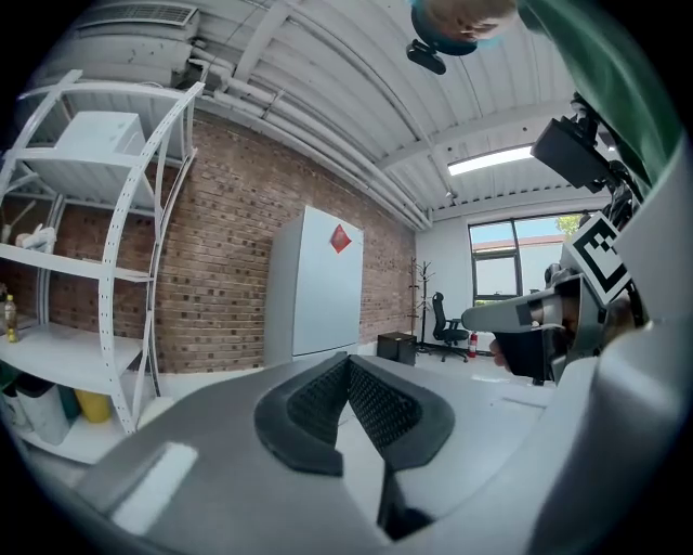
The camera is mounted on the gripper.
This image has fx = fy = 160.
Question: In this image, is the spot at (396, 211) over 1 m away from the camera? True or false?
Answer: True.

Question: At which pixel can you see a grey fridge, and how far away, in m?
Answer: (315, 285), 0.90 m

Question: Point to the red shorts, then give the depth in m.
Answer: Red shorts not visible.

